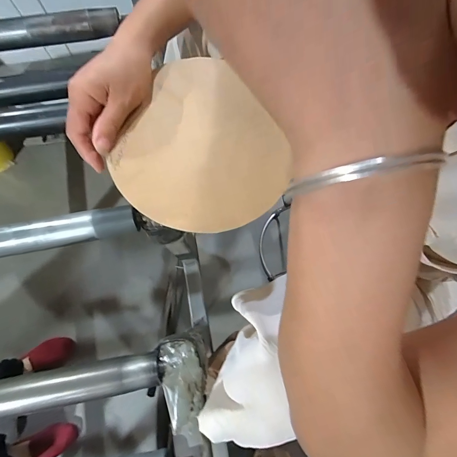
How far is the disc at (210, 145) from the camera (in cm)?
30.0
